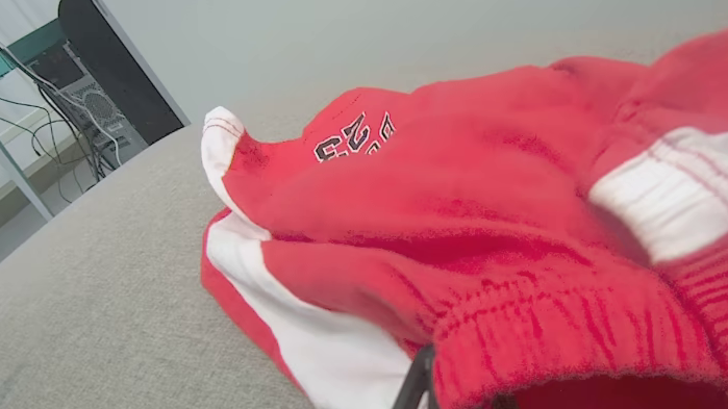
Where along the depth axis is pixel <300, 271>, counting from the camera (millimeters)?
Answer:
It's about 146 mm away.
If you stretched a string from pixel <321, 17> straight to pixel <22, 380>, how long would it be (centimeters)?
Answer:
Around 61.7 cm, point to point.
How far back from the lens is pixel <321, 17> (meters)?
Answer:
About 0.783 m from the camera.
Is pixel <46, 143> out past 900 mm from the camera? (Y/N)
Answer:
Y.
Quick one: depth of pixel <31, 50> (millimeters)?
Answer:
I'd estimate 1404 mm.
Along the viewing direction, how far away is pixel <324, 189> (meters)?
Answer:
That's 0.156 m.
